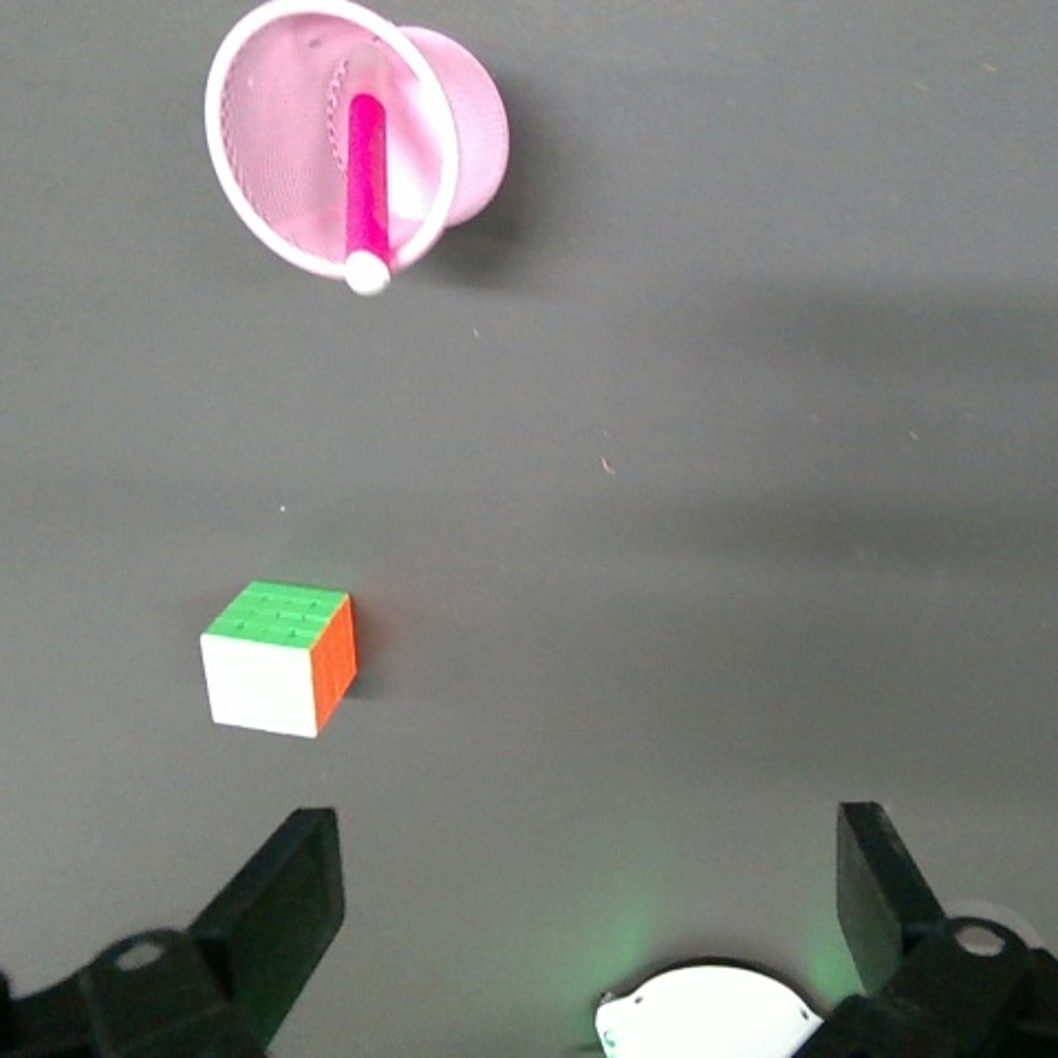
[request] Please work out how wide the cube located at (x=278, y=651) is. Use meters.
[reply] 0.085
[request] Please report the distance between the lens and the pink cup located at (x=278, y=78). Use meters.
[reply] 0.310
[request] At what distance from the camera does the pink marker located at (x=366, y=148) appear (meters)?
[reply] 0.325
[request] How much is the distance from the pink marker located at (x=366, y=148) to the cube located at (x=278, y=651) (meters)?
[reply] 0.259
